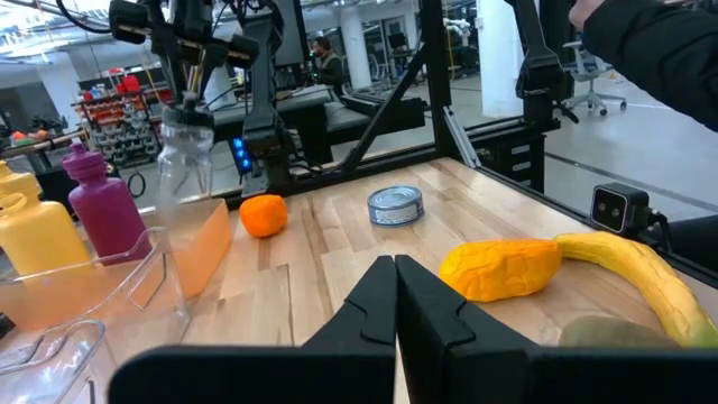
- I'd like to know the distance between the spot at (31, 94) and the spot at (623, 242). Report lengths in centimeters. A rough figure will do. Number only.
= 587
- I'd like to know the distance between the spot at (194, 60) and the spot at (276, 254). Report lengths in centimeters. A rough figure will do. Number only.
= 29
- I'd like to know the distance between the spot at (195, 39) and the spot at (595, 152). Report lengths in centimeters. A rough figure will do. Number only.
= 325
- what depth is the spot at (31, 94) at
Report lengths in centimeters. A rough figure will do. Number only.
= 426
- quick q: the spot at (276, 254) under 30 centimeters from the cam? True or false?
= false
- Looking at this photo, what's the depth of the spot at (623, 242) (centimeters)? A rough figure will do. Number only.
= 33
